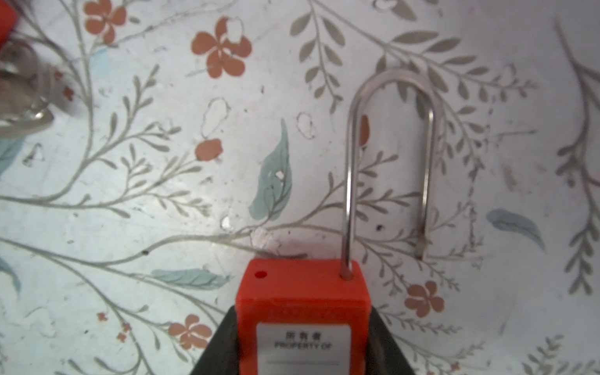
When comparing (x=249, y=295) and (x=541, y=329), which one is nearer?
(x=249, y=295)

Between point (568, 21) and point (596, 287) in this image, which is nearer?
point (568, 21)

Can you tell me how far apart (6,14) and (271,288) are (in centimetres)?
10.6

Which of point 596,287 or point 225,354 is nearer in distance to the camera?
point 225,354

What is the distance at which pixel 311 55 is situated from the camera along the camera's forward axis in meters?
0.077

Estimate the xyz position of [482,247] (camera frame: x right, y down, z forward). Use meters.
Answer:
(0.063, 0.019, 0.092)

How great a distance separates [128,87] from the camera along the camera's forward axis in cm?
8.1

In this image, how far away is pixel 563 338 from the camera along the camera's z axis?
0.329 feet

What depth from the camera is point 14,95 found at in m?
0.077

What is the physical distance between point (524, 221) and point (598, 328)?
5.2 centimetres

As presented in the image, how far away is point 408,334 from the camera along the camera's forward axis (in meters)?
0.102

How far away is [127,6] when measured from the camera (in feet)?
0.246

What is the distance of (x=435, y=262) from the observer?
9.4cm

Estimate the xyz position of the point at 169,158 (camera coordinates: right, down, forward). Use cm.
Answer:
(-4.3, -0.9, 8.7)

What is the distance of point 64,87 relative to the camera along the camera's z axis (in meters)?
0.082

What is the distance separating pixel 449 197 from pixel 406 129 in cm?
2.6

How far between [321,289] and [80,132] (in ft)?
0.294

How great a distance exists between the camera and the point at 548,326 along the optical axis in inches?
3.91

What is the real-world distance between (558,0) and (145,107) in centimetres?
12.6

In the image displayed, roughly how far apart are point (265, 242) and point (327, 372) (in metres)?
0.040

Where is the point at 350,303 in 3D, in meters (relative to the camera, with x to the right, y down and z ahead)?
(0.014, 0.030, 0.075)
